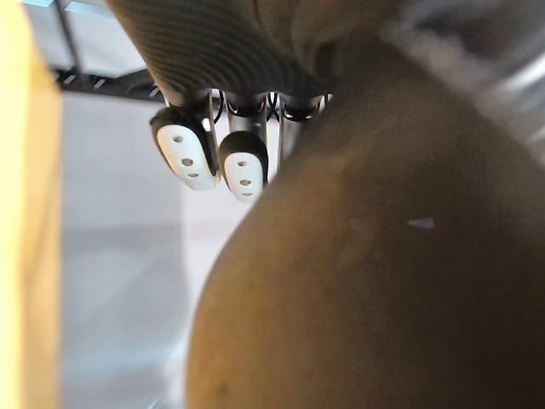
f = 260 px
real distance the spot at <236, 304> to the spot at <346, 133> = 0.060 m
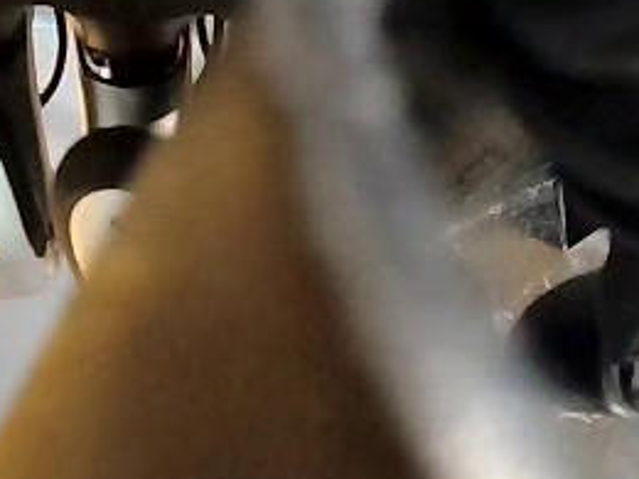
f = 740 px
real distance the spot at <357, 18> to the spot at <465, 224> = 0.025 m
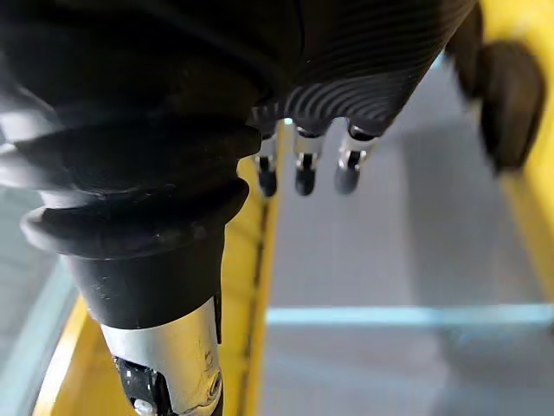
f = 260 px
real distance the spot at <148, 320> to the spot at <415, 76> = 0.116 m
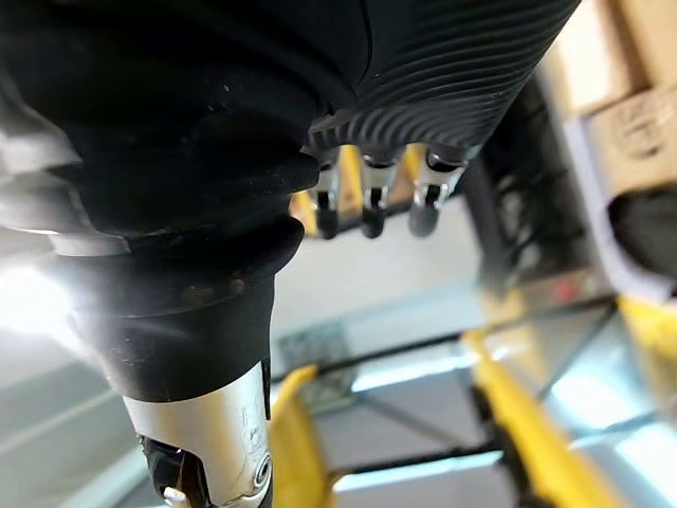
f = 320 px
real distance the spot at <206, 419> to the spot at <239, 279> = 0.043 m
